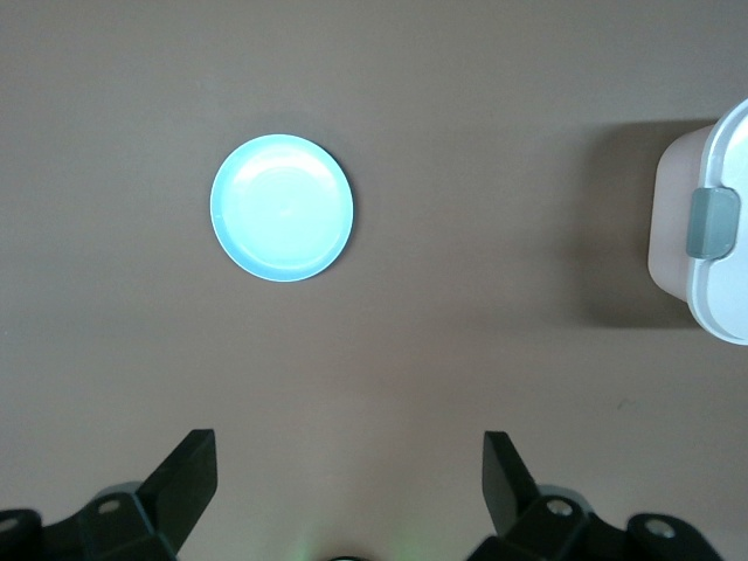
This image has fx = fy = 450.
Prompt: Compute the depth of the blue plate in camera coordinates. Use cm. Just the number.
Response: 58.7

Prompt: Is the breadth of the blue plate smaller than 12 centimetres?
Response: No

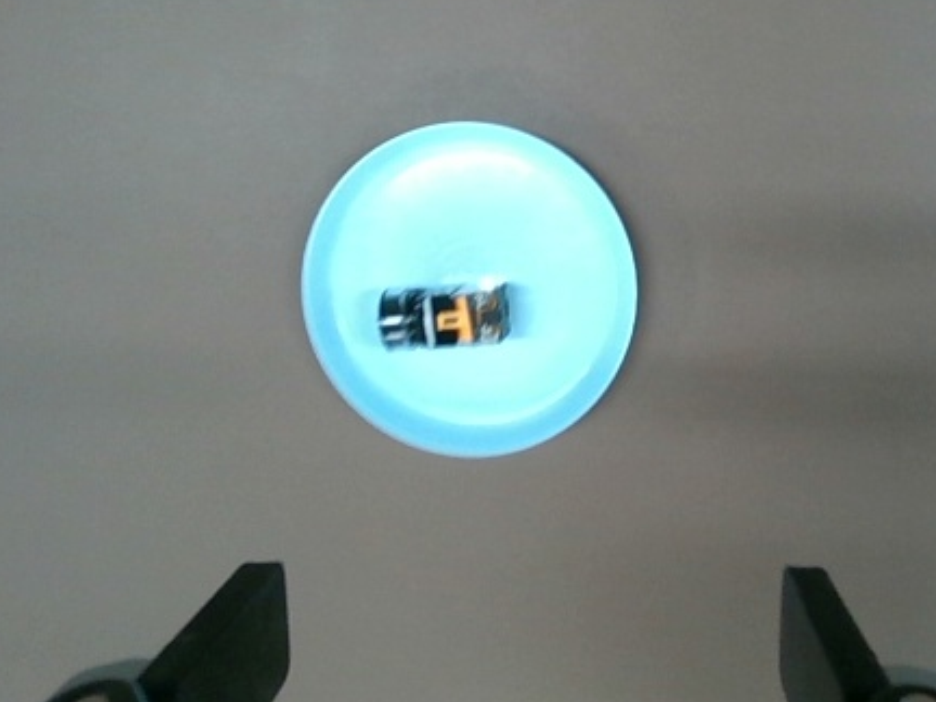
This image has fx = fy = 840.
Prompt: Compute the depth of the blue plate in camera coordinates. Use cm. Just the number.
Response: 46.9

